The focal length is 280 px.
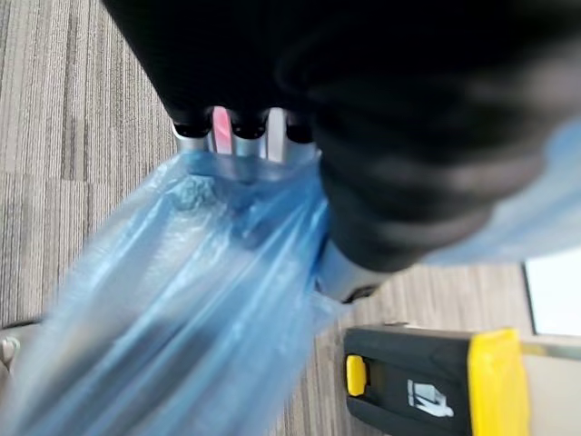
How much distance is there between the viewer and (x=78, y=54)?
0.535 m

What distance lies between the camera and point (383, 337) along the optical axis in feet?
2.726

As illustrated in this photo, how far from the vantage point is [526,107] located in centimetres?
5.0

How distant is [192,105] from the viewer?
9.2 centimetres

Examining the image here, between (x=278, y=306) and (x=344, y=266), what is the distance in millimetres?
33

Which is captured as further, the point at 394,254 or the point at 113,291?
the point at 113,291

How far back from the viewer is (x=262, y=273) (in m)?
0.107

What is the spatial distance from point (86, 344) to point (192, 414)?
0.043 metres

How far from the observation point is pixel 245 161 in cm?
12.5

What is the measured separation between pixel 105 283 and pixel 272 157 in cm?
8.3

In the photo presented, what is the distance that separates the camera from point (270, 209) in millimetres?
115

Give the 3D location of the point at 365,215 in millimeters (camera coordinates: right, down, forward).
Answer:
(16, -4, 66)

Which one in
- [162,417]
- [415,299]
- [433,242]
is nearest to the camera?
[433,242]

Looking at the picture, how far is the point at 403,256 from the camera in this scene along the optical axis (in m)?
0.073

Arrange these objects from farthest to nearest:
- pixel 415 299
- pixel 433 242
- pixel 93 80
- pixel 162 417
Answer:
pixel 415 299 > pixel 93 80 > pixel 162 417 > pixel 433 242

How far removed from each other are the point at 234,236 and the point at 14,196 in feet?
1.850

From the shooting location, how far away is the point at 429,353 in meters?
0.728

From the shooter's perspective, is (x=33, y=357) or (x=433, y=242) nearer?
(x=433, y=242)

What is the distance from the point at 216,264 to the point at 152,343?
0.109 feet

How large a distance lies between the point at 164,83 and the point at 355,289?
85mm

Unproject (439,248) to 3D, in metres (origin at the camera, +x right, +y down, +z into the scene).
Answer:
(0.037, 0.004, 0.074)

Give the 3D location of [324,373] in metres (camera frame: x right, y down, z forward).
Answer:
(0.077, 0.387, 0.788)
